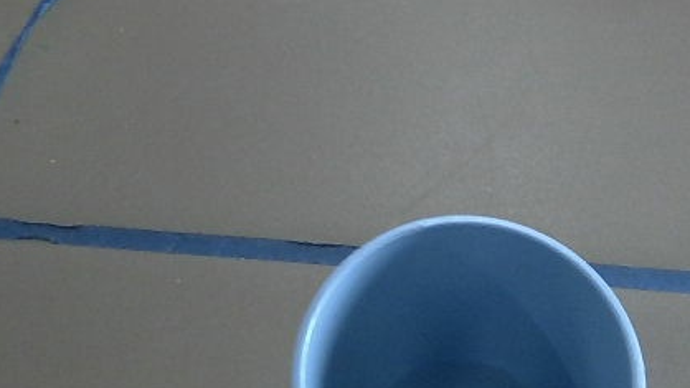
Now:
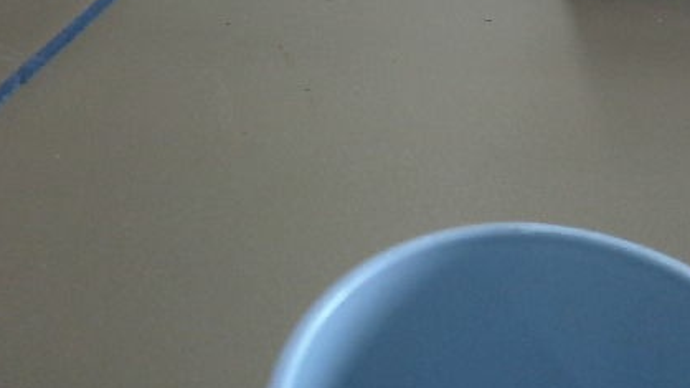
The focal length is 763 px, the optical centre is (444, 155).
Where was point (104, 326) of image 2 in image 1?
[176, 171]
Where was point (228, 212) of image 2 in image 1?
[259, 72]
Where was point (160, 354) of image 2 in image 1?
[218, 191]
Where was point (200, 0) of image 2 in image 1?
out of view
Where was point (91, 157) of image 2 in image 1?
[148, 29]
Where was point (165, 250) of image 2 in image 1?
[214, 108]
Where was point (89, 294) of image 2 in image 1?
[162, 147]
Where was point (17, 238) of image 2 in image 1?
[103, 104]
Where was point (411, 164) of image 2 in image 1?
[409, 17]
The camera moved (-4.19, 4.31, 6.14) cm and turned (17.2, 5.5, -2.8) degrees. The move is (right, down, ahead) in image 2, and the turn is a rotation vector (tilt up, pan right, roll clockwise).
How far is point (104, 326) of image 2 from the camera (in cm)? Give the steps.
Match in image 1: (176, 171)
Lens distortion: small
With the camera's turn undone = (176, 171) rotated by (-17.2, -5.5, 2.8) degrees = (67, 398)
Parallax in y = 398 - 326 = 72 px
Pixels from centre = 398 - 155 = 243 px
Depth = (focal length * move down - pixels from centre * move ahead) / parallax = (763 * 4.31 - 243 * 6.14) / 72 = (3288.53 - 1492.02) / 72 = 1796.51 / 72 = 25.0 cm
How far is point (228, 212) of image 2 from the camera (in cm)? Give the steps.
Match in image 1: (259, 72)
Lens distortion: small
With the camera's turn undone = (259, 72) rotated by (-17.2, -5.5, 2.8) degrees = (175, 293)
Parallax in y = 293 - 212 = 81 px
Pixels from centre = 293 - 155 = 138 px
Depth = (focal length * move down - pixels from centre * move ahead) / parallax = (763 * 4.31 - 138 * 6.14) / 81 = (3288.53 - 847.32) / 81 = 2441.21 / 81 = 30.1 cm
